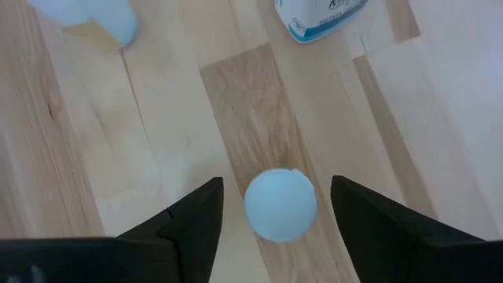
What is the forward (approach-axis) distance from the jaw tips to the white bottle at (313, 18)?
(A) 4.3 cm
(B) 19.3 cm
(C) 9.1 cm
A
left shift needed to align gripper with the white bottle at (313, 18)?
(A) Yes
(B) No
B
